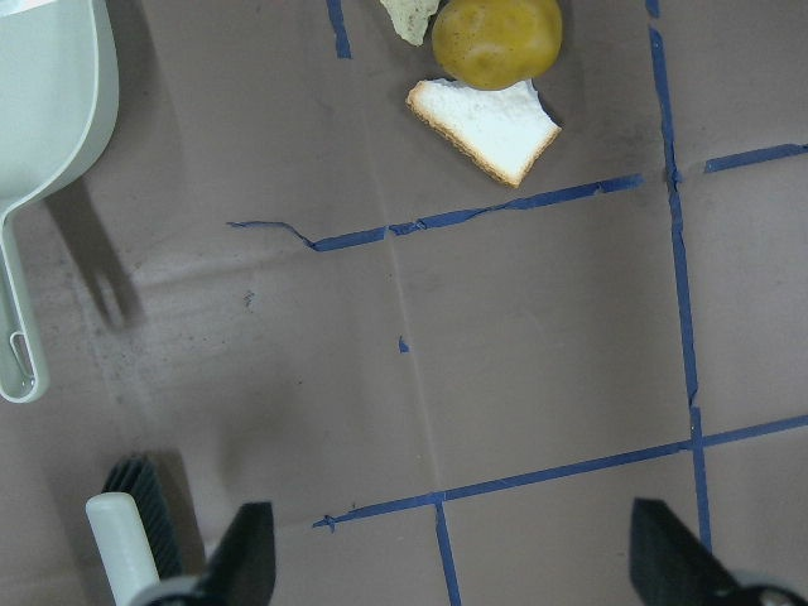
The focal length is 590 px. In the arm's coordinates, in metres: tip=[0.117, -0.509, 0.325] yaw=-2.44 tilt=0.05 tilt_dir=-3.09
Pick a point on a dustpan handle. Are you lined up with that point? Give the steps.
Dustpan handle: pixel (23, 369)
Where the gripper would land: (406, 317)
Error right in the picture: about -0.268 m
Error up in the picture: about -0.017 m
Picture right, in the arm's axes = (cos(yaw), sin(yaw)) = (cos(-2.44), sin(-2.44)) = (-0.764, -0.645)
Picture up, in the arm's axes = (-sin(yaw), cos(yaw)) = (0.645, -0.764)
Move = error right * picture right + error up * picture up = -0.268 * (-0.764, -0.645) + (-0.017) * (0.645, -0.764) = (0.194, 0.186) m
Goal = tip + move = (0.117, -0.509) + (0.194, 0.186) = (0.311, -0.323) m
Distance to move = sqrt(0.194^2 + 0.186^2) = 0.269 m
Lined up (within 0.02 m)? 0.269 >= 0.02, so no
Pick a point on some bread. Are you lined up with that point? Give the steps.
Bread: pixel (503, 129)
Where the gripper would land: (406, 317)
Error right in the picture: about 0.076 m
Error up in the picture: about 0.146 m
Picture right, in the arm's axes = (cos(yaw), sin(yaw)) = (cos(-2.44), sin(-2.44)) = (-0.764, -0.645)
Picture up, in the arm's axes = (-sin(yaw), cos(yaw)) = (0.645, -0.764)
Move = error right * picture right + error up * picture up = 0.076 * (-0.764, -0.645) + 0.146 * (0.645, -0.764) = (0.036, -0.161) m
Goal = tip + move = (0.117, -0.509) + (0.036, -0.161) = (0.153, -0.670) m
Distance to move = sqrt(0.036^2 + (-0.161)^2) = 0.165 m
Lined up (within 0.02 m)? 0.165 >= 0.02, so no
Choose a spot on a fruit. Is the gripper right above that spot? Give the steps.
Fruit: pixel (493, 44)
Where the gripper would land: (406, 317)
Error right in the picture: about 0.062 m
Error up in the picture: about 0.195 m
Picture right, in the arm's axes = (cos(yaw), sin(yaw)) = (cos(-2.44), sin(-2.44)) = (-0.764, -0.645)
Picture up, in the arm's axes = (-sin(yaw), cos(yaw)) = (0.645, -0.764)
Move = error right * picture right + error up * picture up = 0.062 * (-0.764, -0.645) + 0.195 * (0.645, -0.764) = (0.078, -0.189) m
Goal = tip + move = (0.117, -0.509) + (0.078, -0.189) = (0.195, -0.698) m
Distance to move = sqrt(0.078^2 + (-0.189)^2) = 0.204 m
Lined up (within 0.02 m)? 0.204 >= 0.02, so no
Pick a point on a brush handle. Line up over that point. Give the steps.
Brush handle: pixel (119, 533)
Where the gripper would land: (406, 317)
Error right in the picture: about -0.228 m
Error up in the picture: about -0.155 m
Picture right, in the arm's axes = (cos(yaw), sin(yaw)) = (cos(-2.44), sin(-2.44)) = (-0.764, -0.645)
Picture up, in the arm's axes = (-sin(yaw), cos(yaw)) = (0.645, -0.764)
Move = error right * picture right + error up * picture up = -0.228 * (-0.764, -0.645) + (-0.155) * (0.645, -0.764) = (0.074, 0.265) m
Goal = tip + move = (0.117, -0.509) + (0.074, 0.265) = (0.191, -0.244) m
Distance to move = sqrt(0.074^2 + 0.265^2) = 0.275 m
Already lined up (within 0.02 m)? 0.275 >= 0.02, so no
